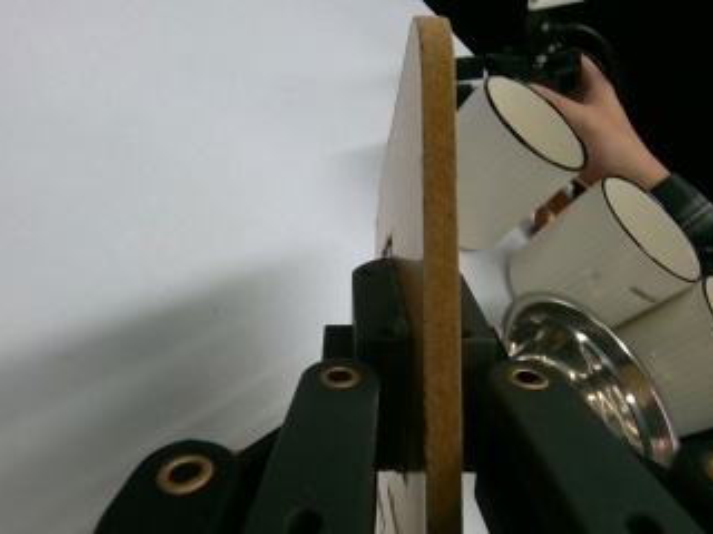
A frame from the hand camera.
Could you work out the distance between the spot at pixel (45, 446) and the held mat at (435, 201)? Tell me briefly. -> Around 0.179 m.
What is the depth separation between the spot at pixel (437, 477) and the spot at pixel (45, 446), the farther of the two? Answer in a sentence. -> The gap is 0.111 m.
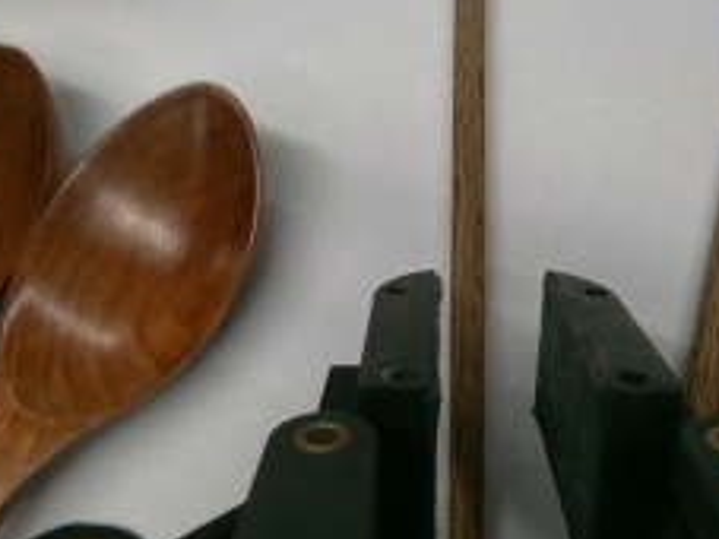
Could you work out the distance between the single thin wooden chopstick at (467, 134) and the spot at pixel (147, 163)? Tell me briefly. -> Around 0.064 m.
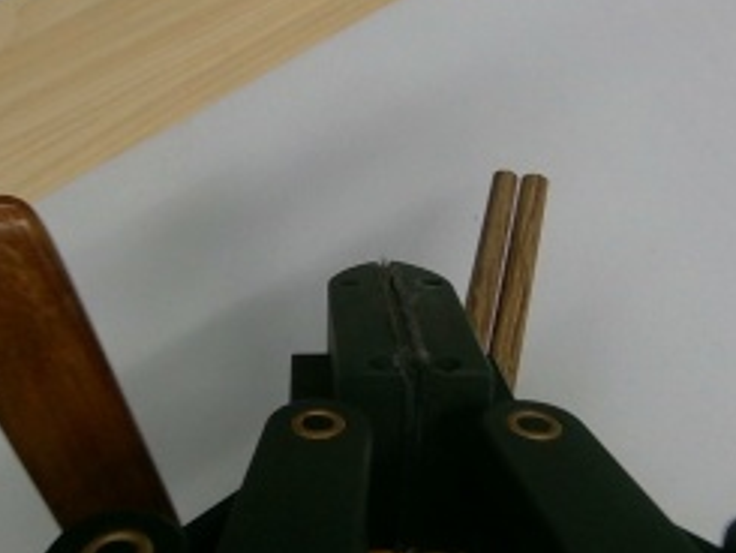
Could you work out the distance between the glossy brown wooden spoon handle at (31, 347) and the spot at pixel (716, 521)? Tell me briefly. -> Around 0.152 m.
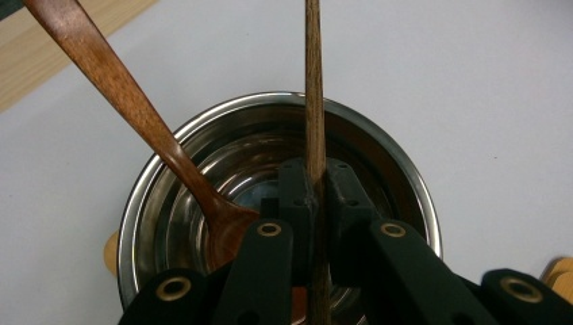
Could you work out the distance between the spot at pixel (47, 23) and the steel bowl at (403, 168)? Tell me briefly. -> Around 0.155 m.
